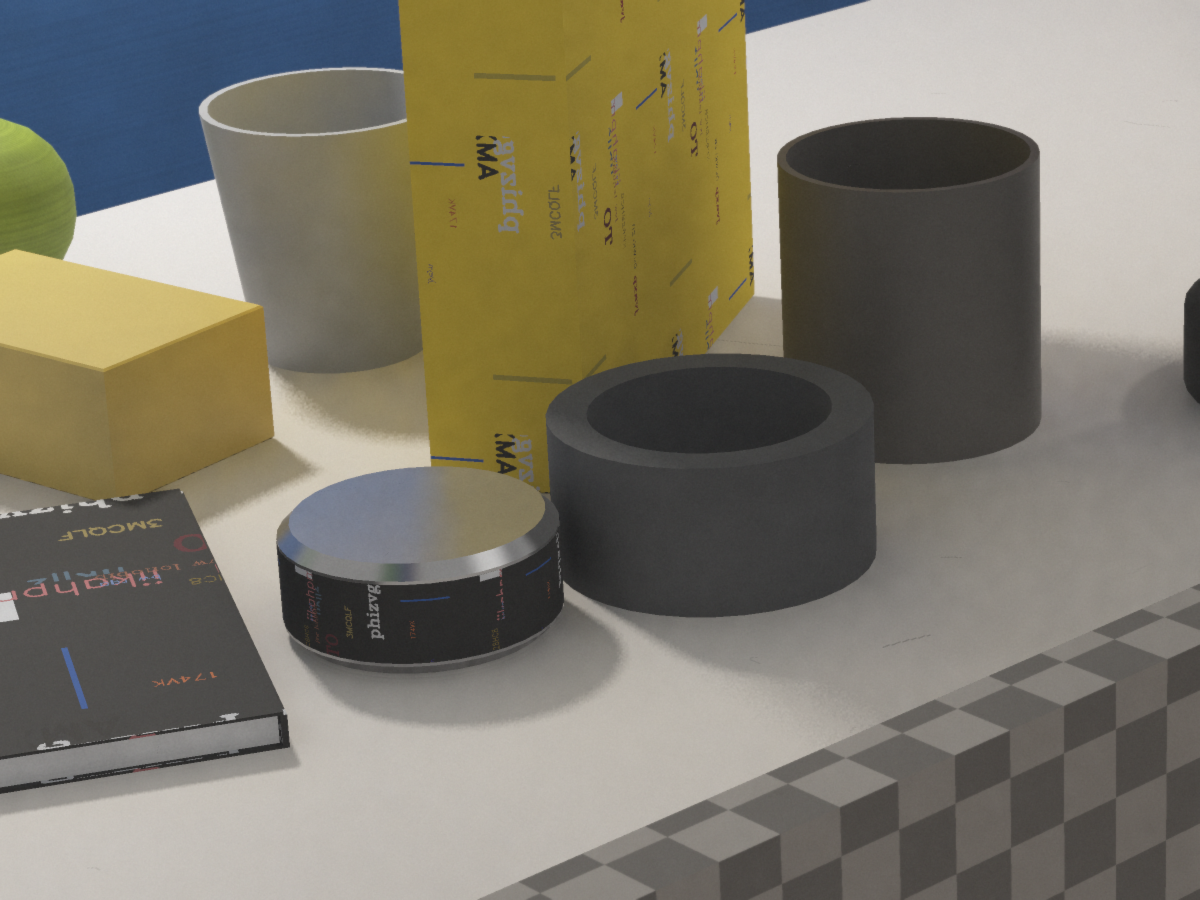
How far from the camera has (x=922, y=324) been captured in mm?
1192

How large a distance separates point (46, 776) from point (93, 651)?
64 mm

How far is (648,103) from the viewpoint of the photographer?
4.040 feet

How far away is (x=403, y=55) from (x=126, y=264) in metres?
0.323

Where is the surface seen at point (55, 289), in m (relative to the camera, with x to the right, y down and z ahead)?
(-0.189, -0.056, 1.271)

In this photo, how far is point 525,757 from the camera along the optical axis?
40.03 inches

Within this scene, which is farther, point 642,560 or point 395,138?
point 395,138

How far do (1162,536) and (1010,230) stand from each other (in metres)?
0.119

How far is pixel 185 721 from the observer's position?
3.357 ft

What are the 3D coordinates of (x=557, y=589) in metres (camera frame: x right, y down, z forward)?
(-0.013, 0.042, 1.093)

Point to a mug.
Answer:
(918, 277)

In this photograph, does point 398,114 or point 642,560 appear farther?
point 398,114

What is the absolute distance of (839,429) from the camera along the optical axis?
1108 millimetres

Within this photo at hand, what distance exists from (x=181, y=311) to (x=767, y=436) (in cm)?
21.3

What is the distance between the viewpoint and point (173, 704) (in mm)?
1034

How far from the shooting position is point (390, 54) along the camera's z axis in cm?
188.4

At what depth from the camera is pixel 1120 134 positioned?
5.095ft

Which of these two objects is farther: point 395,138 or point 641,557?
point 395,138
